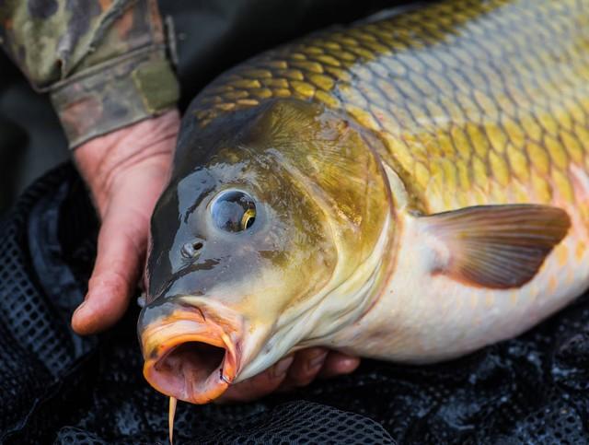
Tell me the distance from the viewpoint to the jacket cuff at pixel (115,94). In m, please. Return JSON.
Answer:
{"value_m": 0.737}
